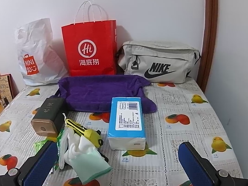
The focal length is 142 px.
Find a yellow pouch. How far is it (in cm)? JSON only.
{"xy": [83, 130], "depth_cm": 31.2}
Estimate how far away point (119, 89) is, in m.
0.588
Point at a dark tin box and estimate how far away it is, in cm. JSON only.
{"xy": [48, 116], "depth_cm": 37.2}
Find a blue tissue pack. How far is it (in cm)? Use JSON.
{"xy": [127, 122], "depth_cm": 35.5}
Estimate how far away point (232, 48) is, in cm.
44.3
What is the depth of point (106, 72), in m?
0.649
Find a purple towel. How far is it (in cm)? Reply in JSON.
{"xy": [102, 92], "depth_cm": 57.3}
